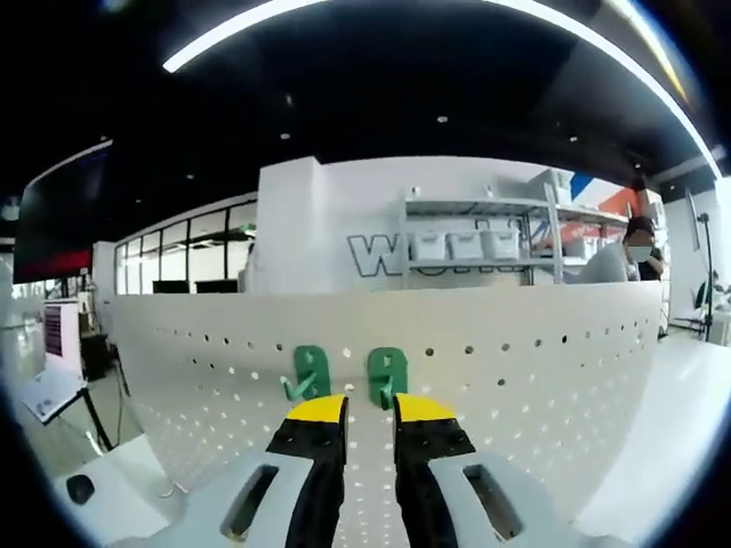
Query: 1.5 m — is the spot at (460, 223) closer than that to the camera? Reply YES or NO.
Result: NO
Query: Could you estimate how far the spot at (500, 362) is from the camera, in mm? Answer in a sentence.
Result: From the viewpoint of this photo, the spot at (500, 362) is 138 mm away.
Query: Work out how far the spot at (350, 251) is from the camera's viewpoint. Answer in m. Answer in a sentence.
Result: The distance from the camera to the spot at (350, 251) is 2.703 m.
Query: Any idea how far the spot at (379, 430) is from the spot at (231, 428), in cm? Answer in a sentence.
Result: The distance separating the spot at (379, 430) and the spot at (231, 428) is roughly 14.6 cm.
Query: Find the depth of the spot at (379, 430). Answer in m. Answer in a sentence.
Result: The z-distance from the camera to the spot at (379, 430) is 0.152 m.
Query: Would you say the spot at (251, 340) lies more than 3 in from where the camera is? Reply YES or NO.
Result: YES
